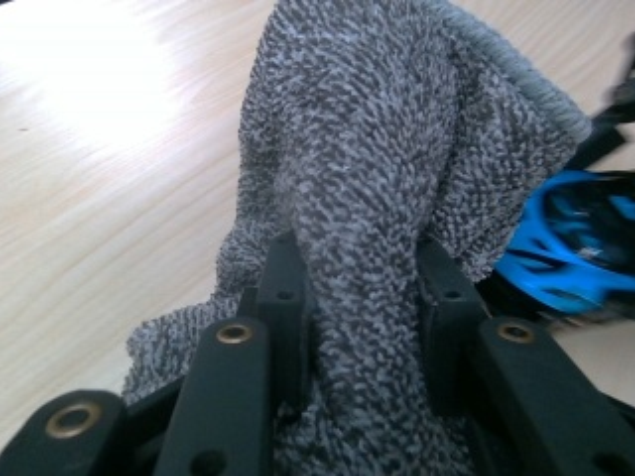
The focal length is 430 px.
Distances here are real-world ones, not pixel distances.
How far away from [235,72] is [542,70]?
21.9cm

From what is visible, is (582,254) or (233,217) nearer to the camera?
(582,254)

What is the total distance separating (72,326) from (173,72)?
0.176 metres

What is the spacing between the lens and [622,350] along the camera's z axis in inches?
7.80

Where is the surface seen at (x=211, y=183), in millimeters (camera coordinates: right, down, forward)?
(-58, -30, 233)

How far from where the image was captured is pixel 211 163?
9.45 inches

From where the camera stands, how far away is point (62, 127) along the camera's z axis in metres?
0.246

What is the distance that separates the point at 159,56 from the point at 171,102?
48 millimetres

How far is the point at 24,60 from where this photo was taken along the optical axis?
27.4 cm

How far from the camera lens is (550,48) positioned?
0.328 meters

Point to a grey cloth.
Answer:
(385, 161)

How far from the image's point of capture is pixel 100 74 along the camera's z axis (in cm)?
27.3

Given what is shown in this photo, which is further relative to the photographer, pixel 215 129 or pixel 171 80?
pixel 171 80

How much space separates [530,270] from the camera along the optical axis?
0.472ft

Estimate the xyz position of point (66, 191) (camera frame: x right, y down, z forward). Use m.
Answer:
(-0.132, -0.025, 0.222)

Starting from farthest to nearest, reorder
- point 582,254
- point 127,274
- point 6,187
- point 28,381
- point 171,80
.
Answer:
point 171,80
point 6,187
point 127,274
point 28,381
point 582,254

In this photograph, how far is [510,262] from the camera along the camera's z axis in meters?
0.146

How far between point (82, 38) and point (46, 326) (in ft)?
0.694
